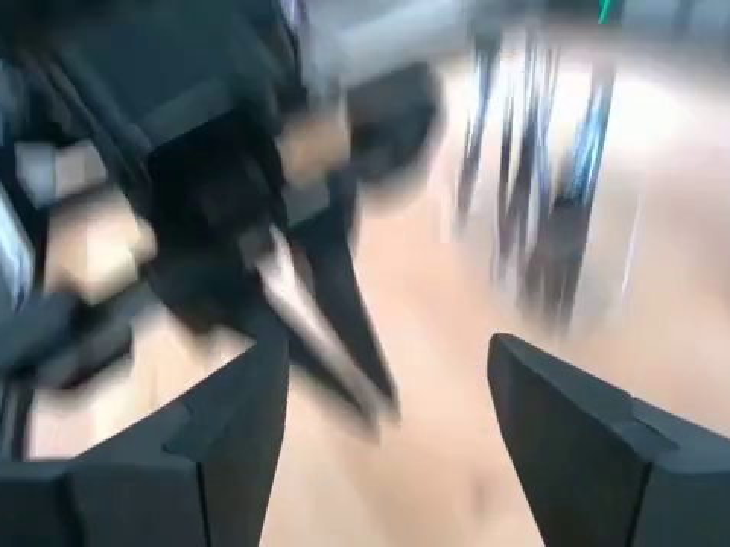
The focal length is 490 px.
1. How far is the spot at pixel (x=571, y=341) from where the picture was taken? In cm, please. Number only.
32.8
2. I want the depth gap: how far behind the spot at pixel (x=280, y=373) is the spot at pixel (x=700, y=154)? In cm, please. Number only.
38.7
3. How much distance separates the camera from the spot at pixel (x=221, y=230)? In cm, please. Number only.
16.5
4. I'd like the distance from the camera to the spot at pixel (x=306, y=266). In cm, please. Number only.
16.9
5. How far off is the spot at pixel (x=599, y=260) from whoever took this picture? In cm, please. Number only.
38.6
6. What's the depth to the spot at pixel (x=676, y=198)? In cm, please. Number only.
43.0
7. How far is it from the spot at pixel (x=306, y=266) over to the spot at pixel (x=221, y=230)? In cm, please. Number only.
3.1
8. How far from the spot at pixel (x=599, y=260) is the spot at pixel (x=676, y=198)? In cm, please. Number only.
11.1
